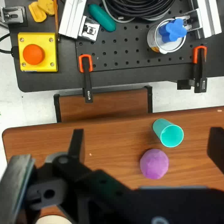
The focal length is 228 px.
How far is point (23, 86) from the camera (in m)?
0.525
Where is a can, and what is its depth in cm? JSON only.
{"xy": [167, 44], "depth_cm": 46.9}
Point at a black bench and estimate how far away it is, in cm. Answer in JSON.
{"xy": [125, 78], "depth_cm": 54.9}
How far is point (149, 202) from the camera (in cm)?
7.7
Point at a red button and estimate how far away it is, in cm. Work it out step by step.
Pixel: (37, 51)
Edge pixels: (25, 61), (40, 47)
Apparent span = sqrt((40 - 25)^2 + (61 - 47)^2) = 21 px
True span: about 3.8 cm
Depth = focal length * true span / apparent span = 228 * 3.8 / 21 = 41.3 cm
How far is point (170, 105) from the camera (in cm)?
132.1
